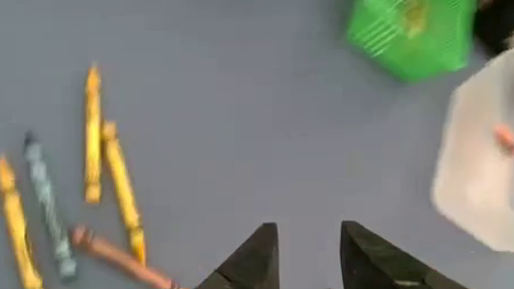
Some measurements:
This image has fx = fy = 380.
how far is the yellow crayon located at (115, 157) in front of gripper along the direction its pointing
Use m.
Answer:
approx. 0.134m
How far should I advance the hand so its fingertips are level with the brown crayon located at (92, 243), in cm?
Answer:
approx. 9.8cm
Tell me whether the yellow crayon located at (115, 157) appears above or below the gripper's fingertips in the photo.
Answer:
above
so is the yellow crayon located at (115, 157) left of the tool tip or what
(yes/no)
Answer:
yes
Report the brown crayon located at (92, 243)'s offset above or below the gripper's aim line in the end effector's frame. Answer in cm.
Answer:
down by 5.5cm
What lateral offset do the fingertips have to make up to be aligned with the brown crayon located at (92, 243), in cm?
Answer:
left by 11.6cm
